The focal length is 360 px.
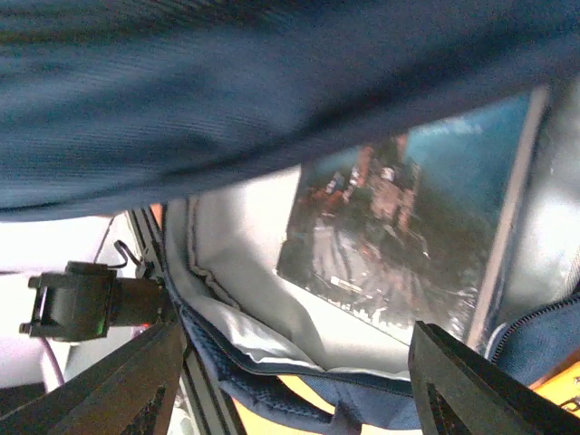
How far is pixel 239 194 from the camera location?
0.313 meters

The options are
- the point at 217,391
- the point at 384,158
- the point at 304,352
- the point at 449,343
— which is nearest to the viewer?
the point at 449,343

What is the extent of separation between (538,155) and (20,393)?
1.130 metres

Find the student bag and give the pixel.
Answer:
[272, 100]

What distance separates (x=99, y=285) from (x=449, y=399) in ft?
1.336

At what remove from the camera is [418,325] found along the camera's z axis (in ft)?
0.294

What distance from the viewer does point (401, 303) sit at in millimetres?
182

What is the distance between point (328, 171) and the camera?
0.241 meters

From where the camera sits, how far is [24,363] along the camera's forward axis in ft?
2.781

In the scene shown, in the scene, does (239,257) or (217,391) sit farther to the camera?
(217,391)

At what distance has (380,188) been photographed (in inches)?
8.07

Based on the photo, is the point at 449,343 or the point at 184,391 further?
the point at 184,391

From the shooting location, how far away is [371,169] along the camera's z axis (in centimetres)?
21.3

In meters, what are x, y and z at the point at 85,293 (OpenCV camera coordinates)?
(-0.223, 0.083, 0.382)

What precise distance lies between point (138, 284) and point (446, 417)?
43.6 cm

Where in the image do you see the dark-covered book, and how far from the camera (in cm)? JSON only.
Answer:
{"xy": [399, 236], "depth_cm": 19.0}

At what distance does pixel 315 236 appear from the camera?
240 mm

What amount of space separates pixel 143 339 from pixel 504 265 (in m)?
0.152

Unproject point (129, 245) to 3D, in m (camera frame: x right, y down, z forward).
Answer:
(-0.283, 0.050, 0.621)
